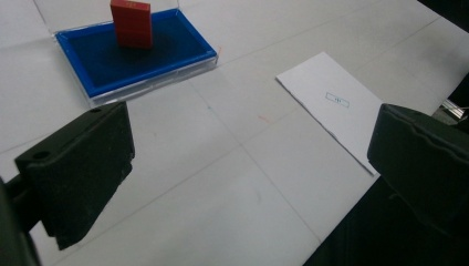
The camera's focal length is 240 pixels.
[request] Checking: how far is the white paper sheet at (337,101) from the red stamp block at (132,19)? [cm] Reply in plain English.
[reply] The Euclidean distance from the white paper sheet at (337,101) to the red stamp block at (132,19) measures 23.8 centimetres.
